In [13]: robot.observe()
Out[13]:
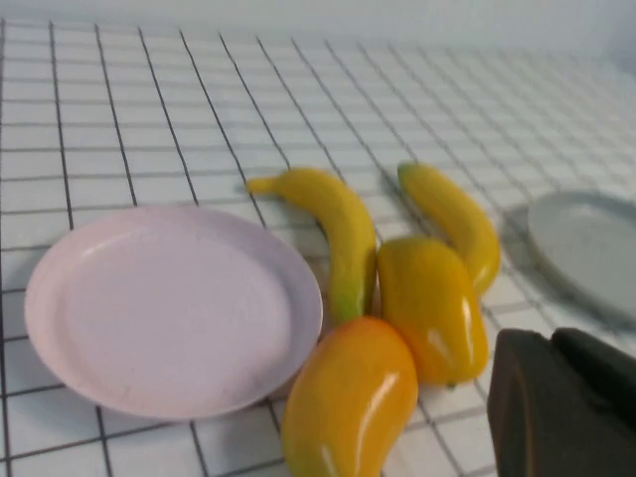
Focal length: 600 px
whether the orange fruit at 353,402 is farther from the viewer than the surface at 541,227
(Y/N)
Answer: N
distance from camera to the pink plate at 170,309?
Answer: 39.6 cm.
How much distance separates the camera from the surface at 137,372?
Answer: 35.7 cm.
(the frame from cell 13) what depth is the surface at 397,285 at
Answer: It's about 39.1 cm away.
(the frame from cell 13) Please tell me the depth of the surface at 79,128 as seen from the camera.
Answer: 53.2 cm.
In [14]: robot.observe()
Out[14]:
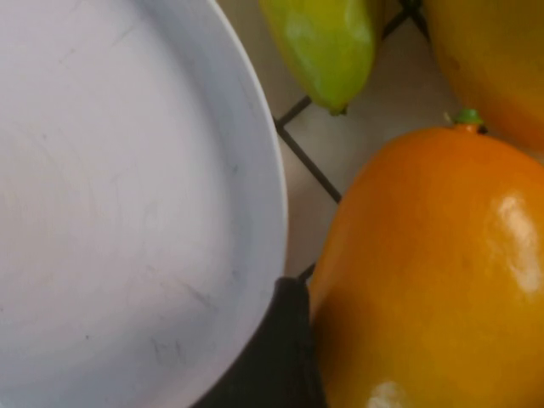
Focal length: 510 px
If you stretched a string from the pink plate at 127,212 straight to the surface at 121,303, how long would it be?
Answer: Looks like 2.8 cm.
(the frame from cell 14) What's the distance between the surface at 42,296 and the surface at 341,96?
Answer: Best guess: 10.3 cm.
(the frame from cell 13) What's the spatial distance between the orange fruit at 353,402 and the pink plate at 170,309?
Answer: ~14.9 cm
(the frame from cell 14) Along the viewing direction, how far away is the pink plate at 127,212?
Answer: Around 14.6 cm.
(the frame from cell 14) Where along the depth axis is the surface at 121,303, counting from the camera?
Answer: 15.2 cm or so.
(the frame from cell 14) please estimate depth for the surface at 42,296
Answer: About 15.1 cm from the camera.
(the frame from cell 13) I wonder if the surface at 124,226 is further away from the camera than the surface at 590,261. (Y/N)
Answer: N
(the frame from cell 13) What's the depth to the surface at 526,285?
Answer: 47.3 cm.
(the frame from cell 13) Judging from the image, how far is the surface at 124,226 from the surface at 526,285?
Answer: Close to 30.8 cm.
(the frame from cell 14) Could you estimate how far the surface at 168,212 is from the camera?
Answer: Somewhere near 14.6 cm.
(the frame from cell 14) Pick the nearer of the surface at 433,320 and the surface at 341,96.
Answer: I'd say the surface at 433,320.
